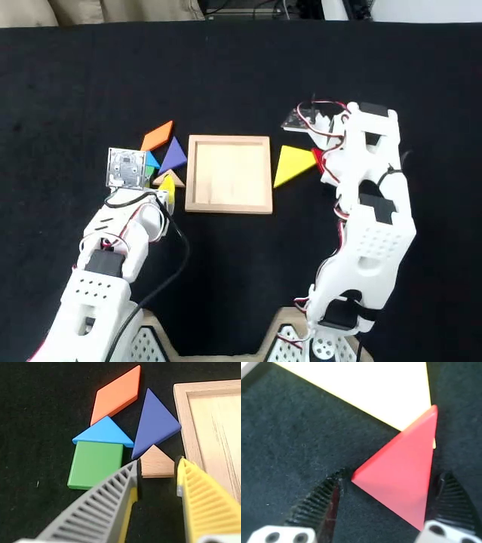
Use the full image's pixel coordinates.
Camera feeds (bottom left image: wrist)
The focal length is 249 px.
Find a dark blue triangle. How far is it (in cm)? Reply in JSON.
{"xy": [153, 422], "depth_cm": 20.1}
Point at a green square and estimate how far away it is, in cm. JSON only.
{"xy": [96, 464], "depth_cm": 17.8}
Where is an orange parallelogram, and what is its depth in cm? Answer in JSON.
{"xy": [116, 392], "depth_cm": 20.9}
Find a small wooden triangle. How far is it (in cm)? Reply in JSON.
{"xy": [155, 461], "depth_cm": 18.6}
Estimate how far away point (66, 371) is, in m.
0.223
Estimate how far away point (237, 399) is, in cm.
21.8
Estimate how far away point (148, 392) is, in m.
0.216
